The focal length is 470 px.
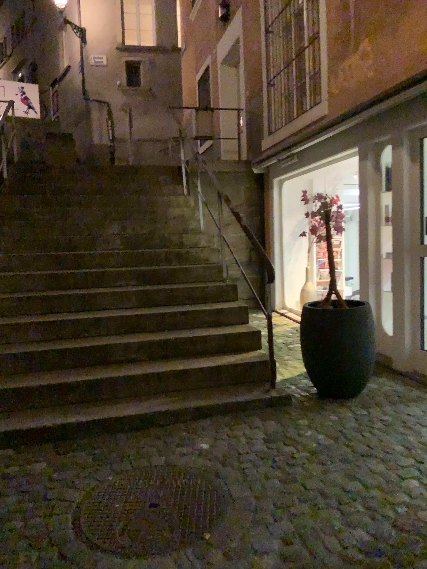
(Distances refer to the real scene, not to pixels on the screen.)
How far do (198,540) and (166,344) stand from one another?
193cm

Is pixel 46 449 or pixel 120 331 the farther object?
pixel 120 331

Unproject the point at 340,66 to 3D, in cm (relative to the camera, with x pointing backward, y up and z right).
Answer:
(-450, 202, 122)

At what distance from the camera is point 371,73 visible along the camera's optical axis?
407 cm

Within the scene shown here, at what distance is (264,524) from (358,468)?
65 cm

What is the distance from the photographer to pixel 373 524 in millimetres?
1979

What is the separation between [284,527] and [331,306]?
172cm

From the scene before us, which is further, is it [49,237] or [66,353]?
[49,237]

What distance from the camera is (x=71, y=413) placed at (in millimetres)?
3090

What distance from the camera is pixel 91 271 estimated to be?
4.49 meters

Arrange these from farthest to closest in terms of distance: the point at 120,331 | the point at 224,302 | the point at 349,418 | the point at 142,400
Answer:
the point at 224,302, the point at 120,331, the point at 142,400, the point at 349,418

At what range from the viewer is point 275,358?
14.7ft

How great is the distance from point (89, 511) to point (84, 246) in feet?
10.1

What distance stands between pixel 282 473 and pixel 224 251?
251 centimetres

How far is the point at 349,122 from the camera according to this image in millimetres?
4285

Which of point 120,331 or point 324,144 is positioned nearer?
point 120,331

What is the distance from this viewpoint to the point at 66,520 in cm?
212

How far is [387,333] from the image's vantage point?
14.1ft

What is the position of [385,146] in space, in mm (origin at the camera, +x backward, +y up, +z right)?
(-4031, 1127, 1474)

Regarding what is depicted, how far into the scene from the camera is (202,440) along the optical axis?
2859 millimetres

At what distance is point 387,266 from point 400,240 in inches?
16.7

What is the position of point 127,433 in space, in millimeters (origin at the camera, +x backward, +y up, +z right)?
(-2971, -979, -541)

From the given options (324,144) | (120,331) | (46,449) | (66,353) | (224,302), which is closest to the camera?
(46,449)
